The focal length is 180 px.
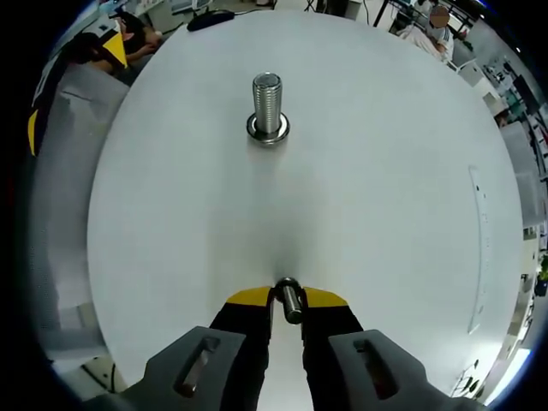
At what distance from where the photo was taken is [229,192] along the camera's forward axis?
14.3 centimetres

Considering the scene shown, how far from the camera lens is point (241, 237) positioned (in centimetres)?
13.7

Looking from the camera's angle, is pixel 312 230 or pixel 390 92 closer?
pixel 312 230

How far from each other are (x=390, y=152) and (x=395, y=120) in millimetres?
55

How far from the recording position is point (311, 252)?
0.446 ft

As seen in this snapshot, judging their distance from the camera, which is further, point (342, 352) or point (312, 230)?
point (312, 230)

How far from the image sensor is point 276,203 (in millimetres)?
142

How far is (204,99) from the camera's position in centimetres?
16.2

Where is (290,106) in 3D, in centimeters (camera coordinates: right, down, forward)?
(1.0, -10.3, 16.2)

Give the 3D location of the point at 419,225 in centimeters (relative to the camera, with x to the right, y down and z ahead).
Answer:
(14.0, 1.7, 14.3)

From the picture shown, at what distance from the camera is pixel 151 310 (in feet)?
0.393

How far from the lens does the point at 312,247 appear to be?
137 mm

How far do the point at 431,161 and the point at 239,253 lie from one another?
0.237 metres

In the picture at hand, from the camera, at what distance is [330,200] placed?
14.4cm

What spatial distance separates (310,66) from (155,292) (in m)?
0.305

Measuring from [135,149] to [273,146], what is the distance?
0.159 metres

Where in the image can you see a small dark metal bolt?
(288, 302)

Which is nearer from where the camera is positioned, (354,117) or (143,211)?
(143,211)
